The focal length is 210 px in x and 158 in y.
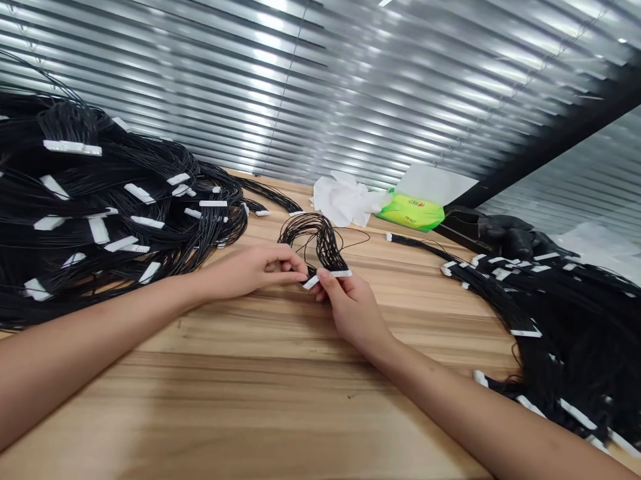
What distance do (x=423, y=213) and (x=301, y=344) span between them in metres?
0.432

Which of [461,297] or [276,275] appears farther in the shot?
[461,297]

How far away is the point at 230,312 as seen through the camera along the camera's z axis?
8.72 inches

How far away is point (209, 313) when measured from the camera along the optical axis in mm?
211

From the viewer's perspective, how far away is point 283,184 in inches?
18.74

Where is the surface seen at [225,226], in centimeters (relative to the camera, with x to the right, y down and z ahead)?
(-13.8, -2.7, 28.7)

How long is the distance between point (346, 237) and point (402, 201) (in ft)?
0.671

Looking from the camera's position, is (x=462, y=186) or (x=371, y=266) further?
(x=462, y=186)

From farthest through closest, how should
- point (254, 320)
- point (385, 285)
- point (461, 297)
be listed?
1. point (461, 297)
2. point (385, 285)
3. point (254, 320)

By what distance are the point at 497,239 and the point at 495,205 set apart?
22.6 cm

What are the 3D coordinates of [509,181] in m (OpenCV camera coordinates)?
(0.440, -0.186, 0.567)

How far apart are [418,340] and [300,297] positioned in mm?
163

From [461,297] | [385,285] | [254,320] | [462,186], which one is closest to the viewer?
[254,320]

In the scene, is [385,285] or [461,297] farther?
[461,297]

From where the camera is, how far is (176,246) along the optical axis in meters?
0.227

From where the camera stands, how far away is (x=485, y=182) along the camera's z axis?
59.2 cm

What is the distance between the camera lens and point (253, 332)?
0.214 metres

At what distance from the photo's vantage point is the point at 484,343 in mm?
328

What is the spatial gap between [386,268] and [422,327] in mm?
120

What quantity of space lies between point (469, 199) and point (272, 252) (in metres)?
0.619

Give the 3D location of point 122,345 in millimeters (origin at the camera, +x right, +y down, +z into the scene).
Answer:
(-156, 110, 145)

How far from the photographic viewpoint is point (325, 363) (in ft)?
0.717

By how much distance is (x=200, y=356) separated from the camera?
0.179m
